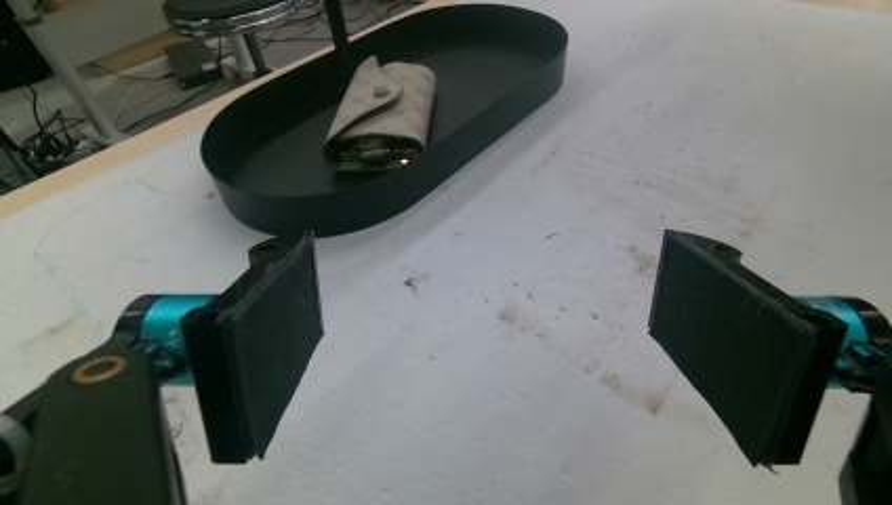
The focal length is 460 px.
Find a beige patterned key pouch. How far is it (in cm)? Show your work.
Location: (375, 139)
Opposite edges: (340, 110), (427, 125)
Size in pixels = √((427 - 340)² + (125 - 110)²) = 88 px
Real size ≈ 5.6 cm
Depth = focal length × real size / size in pixels = 460 × 5.6 / 88 = 29.3 cm
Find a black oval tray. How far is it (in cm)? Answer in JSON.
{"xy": [491, 47], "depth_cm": 40.2}
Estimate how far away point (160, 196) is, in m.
0.29
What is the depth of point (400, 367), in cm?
19.2
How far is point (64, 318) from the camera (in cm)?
22.3
